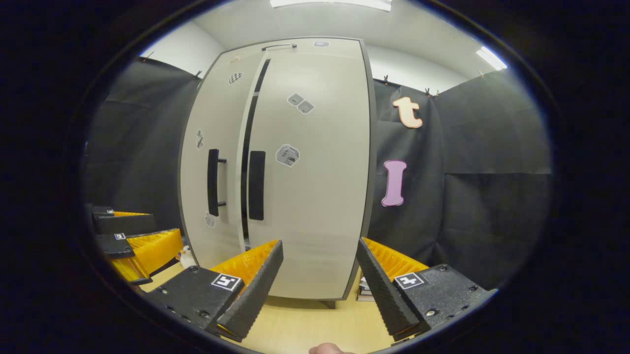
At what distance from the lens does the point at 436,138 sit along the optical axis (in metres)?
0.761

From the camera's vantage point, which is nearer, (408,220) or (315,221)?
(315,221)

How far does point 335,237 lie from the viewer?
1.018 feet

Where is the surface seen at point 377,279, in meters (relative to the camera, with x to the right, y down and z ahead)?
(0.041, 0.076, 0.080)

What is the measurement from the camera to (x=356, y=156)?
0.298 metres

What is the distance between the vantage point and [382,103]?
2.674 feet

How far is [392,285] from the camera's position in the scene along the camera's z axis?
0.210ft

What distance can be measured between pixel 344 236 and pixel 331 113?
0.955 ft

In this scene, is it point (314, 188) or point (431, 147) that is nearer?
point (314, 188)

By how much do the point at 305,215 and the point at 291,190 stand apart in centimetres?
6.3

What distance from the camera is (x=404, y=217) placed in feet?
2.792

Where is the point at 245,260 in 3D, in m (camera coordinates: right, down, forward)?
(-0.055, 0.070, 0.098)

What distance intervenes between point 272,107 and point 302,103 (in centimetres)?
6.4

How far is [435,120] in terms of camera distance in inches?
29.45

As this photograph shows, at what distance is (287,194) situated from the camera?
1.001 feet

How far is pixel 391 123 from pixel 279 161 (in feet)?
2.677

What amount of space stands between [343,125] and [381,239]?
89.8 cm

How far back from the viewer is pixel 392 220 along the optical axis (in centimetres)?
86.8

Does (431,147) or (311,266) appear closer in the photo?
(311,266)

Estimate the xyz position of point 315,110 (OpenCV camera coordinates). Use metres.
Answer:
(-0.003, -0.164, 0.292)

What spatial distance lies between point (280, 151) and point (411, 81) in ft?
3.924
